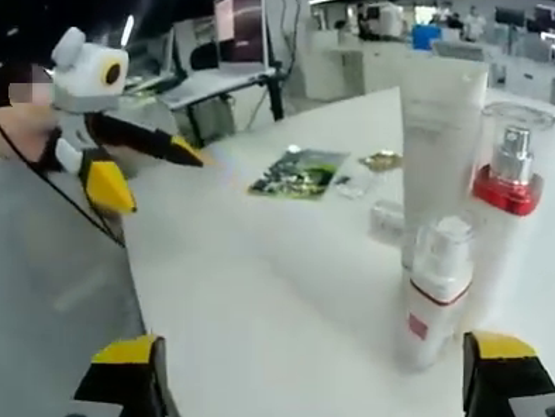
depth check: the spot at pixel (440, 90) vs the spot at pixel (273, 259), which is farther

The spot at pixel (273, 259)

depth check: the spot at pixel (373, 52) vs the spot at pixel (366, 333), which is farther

The spot at pixel (373, 52)

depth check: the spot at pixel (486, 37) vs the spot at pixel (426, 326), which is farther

The spot at pixel (486, 37)

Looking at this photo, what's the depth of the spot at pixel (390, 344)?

197 mm

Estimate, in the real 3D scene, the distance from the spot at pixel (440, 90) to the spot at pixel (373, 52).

3028 mm

